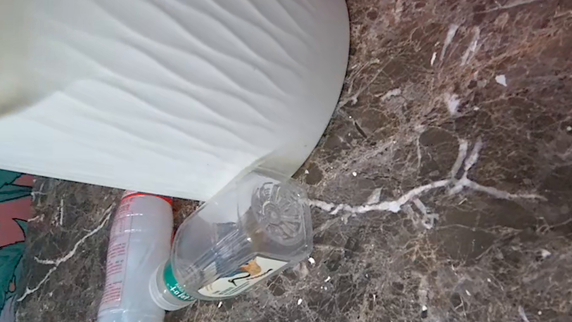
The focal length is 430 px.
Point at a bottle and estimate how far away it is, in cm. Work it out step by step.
Position in the image: (246, 236)
Endpoints: (208, 201), (251, 286)
Apparent size = √((251 − 208)² + (286 − 201)²) = 95 px
Real size ≈ 6.4 cm
Depth = focal length × real size / apparent size = 430 × 6.4 / 95 = 29.0 cm
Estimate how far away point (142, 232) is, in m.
0.382
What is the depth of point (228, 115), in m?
0.264
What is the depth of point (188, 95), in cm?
23.9
